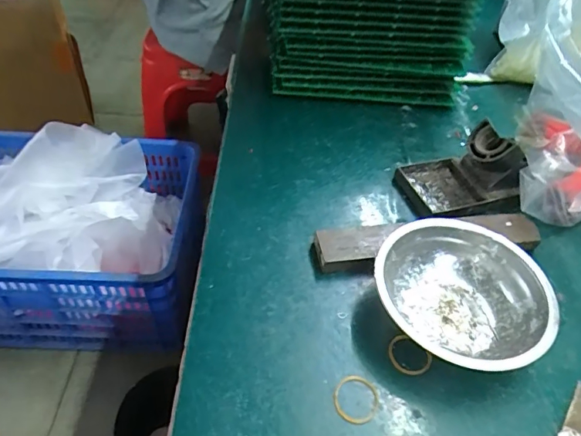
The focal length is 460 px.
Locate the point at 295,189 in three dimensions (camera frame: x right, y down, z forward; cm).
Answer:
(0.5, -2.8, 44.7)

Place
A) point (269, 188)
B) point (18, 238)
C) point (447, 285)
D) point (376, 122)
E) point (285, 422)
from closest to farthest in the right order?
point (285, 422) → point (447, 285) → point (269, 188) → point (376, 122) → point (18, 238)

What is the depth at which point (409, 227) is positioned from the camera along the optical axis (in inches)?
14.58

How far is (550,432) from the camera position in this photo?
0.303 meters

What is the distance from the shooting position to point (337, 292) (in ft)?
1.207

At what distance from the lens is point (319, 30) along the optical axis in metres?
0.502

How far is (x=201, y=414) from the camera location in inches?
11.71

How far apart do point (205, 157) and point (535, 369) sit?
835 mm

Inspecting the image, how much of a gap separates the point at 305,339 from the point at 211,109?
1.244 m

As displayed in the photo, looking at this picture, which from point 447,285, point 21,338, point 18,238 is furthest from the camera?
point 21,338

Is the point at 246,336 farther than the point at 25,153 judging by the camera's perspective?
No

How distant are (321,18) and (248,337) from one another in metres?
0.356

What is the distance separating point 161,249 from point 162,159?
0.695ft

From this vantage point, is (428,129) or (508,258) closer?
(508,258)

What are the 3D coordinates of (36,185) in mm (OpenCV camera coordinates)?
(-507, -65, 911)

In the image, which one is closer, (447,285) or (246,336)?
(246,336)

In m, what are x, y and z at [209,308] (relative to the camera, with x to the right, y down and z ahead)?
(-0.062, 0.069, 0.349)

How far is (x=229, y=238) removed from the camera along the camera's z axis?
1.303 ft

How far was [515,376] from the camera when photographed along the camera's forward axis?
0.327m

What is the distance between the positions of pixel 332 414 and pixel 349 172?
0.797ft

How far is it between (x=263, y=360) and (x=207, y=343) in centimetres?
4.4

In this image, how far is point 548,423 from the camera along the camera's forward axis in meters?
0.308

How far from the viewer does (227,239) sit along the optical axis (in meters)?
0.396
